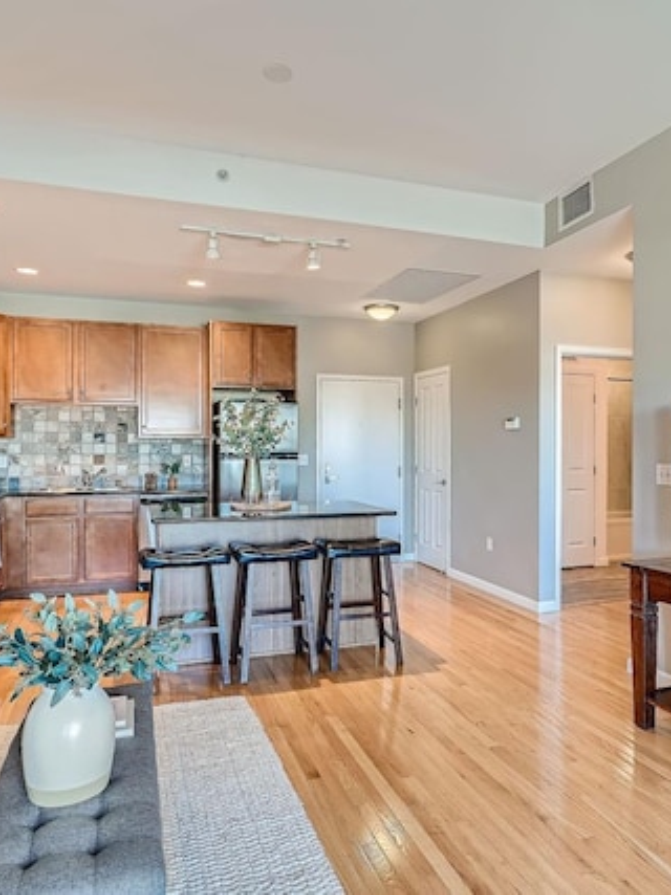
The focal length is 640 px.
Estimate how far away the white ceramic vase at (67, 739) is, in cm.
155.2
